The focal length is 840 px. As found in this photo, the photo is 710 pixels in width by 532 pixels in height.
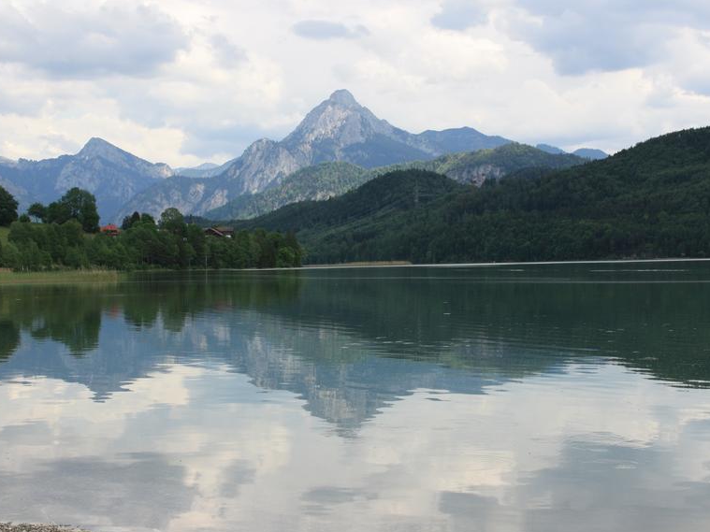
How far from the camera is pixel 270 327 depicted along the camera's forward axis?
64854 mm

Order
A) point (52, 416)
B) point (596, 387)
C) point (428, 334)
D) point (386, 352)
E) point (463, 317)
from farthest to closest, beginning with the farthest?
point (463, 317) > point (428, 334) > point (386, 352) > point (596, 387) > point (52, 416)

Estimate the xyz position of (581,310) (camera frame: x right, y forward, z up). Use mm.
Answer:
(20696, 77451, -4114)

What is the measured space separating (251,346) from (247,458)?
2884 centimetres

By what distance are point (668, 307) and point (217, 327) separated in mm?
42513

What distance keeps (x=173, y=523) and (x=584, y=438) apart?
44.7ft

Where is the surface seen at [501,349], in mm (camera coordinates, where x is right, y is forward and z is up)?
(8625, 49733, -4897)

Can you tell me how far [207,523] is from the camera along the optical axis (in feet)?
59.7

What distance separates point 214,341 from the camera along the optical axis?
55.5 m

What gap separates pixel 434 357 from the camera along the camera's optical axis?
4625cm

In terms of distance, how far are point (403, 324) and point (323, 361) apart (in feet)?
73.6

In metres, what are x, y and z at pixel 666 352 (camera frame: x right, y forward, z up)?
(17.31, 47.14, -4.84)

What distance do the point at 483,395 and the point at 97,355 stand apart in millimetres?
24206

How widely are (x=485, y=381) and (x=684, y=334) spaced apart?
953 inches

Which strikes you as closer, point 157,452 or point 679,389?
point 157,452

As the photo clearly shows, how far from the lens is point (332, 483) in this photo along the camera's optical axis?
69.7ft

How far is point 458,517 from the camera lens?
18.6m

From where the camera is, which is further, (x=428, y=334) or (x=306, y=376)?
(x=428, y=334)

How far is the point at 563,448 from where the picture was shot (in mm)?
25037

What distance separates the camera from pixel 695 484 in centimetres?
2119

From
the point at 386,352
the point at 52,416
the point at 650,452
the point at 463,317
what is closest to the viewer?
the point at 650,452

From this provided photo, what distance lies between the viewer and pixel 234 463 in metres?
23.3

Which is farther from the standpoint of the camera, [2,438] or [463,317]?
[463,317]
